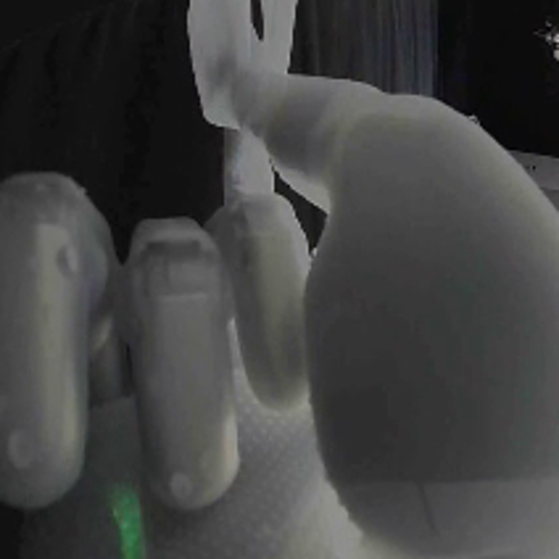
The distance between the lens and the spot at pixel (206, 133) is 56.9 centimetres.
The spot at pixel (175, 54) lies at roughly 47.3 centimetres from the camera.
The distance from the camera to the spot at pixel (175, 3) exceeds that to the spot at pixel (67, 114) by 8.0 centimetres.
